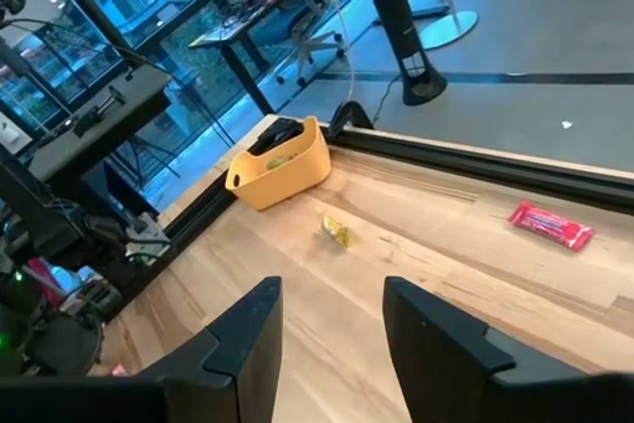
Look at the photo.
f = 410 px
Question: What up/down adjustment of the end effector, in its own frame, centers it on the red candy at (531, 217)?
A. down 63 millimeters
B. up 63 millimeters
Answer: A

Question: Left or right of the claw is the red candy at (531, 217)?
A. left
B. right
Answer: B

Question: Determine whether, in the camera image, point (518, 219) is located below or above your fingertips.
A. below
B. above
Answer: B

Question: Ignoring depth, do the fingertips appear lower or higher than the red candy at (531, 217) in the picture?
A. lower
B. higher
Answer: A

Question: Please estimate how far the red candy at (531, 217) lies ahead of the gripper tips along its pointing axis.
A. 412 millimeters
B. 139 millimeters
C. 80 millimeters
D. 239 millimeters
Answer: D

